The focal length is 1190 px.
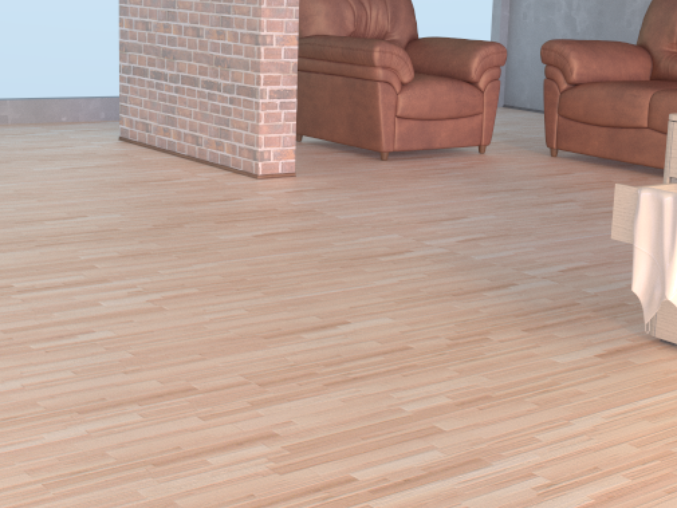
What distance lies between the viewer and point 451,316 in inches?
131

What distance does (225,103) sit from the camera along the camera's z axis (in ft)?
18.6

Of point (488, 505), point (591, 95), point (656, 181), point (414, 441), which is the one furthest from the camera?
point (591, 95)

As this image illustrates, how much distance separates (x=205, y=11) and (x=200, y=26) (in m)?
0.09

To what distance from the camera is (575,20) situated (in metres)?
8.63

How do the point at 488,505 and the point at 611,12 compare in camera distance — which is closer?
the point at 488,505

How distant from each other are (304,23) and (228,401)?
4.27 meters

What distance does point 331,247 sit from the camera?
163 inches

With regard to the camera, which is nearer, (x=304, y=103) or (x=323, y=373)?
(x=323, y=373)

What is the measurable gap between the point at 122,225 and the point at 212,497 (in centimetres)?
239

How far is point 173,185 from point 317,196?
64cm

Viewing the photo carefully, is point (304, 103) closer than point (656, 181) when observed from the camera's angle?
No

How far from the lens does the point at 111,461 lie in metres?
2.29

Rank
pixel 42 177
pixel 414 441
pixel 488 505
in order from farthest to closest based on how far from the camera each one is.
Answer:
pixel 42 177, pixel 414 441, pixel 488 505

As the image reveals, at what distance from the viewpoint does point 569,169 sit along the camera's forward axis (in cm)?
617

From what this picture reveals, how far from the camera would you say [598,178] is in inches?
232

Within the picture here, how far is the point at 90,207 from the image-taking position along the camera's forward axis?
15.5 feet

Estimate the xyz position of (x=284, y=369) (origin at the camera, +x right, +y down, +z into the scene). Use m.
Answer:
(-0.12, 0.27, 2.84)

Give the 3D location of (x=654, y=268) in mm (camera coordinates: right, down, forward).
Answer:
(761, 36, 2808)

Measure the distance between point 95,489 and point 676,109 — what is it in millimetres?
4380

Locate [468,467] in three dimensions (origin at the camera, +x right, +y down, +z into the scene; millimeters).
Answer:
(251, 411, 2286)

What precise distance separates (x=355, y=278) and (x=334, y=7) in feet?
10.6

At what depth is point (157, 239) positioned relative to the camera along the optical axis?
13.8 ft
